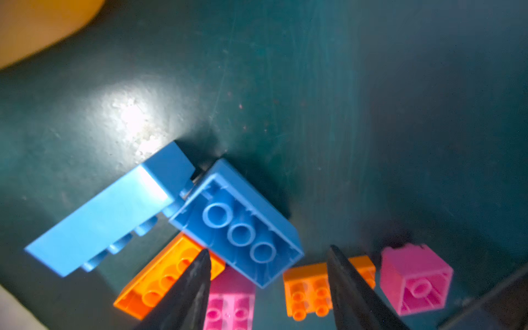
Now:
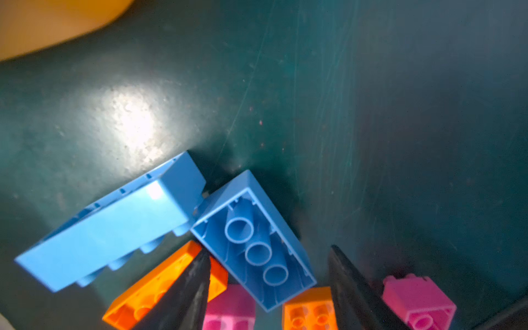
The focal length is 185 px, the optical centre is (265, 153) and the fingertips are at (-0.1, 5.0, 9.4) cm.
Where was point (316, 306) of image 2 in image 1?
[315, 280]
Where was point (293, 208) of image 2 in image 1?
[282, 187]
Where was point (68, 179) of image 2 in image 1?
[68, 178]
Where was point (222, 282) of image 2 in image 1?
[221, 263]
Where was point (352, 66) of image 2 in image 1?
[323, 41]
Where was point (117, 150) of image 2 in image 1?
[110, 146]
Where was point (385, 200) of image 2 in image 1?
[373, 172]
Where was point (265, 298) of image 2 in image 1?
[259, 276]
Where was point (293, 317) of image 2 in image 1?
[292, 292]
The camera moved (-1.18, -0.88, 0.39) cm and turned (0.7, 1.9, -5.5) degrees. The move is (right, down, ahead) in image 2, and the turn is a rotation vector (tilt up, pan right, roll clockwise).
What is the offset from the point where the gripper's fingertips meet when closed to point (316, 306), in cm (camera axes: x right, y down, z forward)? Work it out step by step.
In image 1: (315, 280)
Lens distortion: small, but non-square pixels can throw off triangulation
Estimated depth ≈ 12.5 cm
Right of the camera ≈ 3.5 cm
Down from the camera ≈ 9.7 cm
Offset = (right, down, depth) − fingertips = (3.5, 9.7, 12.5) − (-0.1, 5.0, 9.4) = (3.6, 4.7, 3.1) cm
Between the fingers? no
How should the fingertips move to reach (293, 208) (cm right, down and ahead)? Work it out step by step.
In image 1: (282, 187)
Lens distortion: small
Corrected for the turn = (282, 187) rotated by (-0.7, -1.9, 5.5) degrees = (272, 190)
Shift in x = 272 − 293 = -21 px
Pixels from centre = 272 − 265 = 7 px
Depth = (focal length × move right − pixels from centre × move ahead) ÷ shift = (185 × (-1.18) − 7 × 0.39) ÷ (-21) = (-218.3 − 2.73) ÷ (-21) = -221.03 ÷ (-21) = 10.5 cm
Right of the camera ≈ 1.6 cm
Down from the camera ≈ 2.9 cm
Offset = (right, down, depth) − fingertips = (1.6, 2.9, 10.5) − (-0.1, 5.0, 9.4) = (1.7, -2.1, 1.1) cm
Between the fingers? no
